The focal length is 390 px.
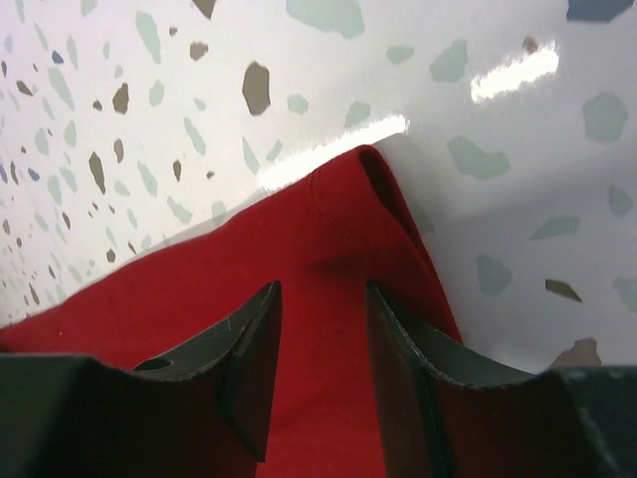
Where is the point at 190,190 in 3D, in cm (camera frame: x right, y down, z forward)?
(-6.6, -2.6, 19.0)

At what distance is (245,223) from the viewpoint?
0.167 metres

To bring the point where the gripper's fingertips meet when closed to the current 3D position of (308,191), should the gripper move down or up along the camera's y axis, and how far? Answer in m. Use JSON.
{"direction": "up", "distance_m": 0.037}

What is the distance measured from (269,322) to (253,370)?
0.025 meters

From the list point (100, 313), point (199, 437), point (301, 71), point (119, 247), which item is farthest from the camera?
point (100, 313)

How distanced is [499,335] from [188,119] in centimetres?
15.3

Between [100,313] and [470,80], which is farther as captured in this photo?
[100,313]

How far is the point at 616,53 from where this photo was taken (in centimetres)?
8.9

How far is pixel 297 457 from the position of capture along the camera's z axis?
216 millimetres

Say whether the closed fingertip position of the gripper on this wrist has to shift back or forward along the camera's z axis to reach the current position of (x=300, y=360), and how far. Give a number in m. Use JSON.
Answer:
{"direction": "forward", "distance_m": 0.034}

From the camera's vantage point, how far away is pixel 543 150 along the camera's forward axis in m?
0.104

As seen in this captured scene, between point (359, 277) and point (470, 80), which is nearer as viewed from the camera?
point (470, 80)

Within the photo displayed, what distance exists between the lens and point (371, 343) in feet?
0.431

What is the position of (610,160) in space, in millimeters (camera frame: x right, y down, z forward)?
(71, -21, 97)

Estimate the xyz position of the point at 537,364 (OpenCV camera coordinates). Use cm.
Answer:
(6.9, 3.9, 12.6)

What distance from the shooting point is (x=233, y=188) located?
0.173 metres

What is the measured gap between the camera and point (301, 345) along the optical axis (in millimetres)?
178

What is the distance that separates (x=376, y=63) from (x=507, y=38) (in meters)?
0.037

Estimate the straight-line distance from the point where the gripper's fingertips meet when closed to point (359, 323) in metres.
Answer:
0.021

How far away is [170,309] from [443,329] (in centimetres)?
16.0

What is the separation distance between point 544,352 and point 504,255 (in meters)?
0.035

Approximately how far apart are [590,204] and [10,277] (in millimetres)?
493

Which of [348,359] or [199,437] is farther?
[348,359]

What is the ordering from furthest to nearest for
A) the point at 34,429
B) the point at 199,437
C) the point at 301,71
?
the point at 301,71, the point at 199,437, the point at 34,429

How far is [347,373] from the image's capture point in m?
0.170

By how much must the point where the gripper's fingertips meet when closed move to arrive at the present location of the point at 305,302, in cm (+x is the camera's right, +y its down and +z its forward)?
(-0.8, 0.6, 1.8)

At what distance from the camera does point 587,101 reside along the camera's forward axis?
0.312 ft
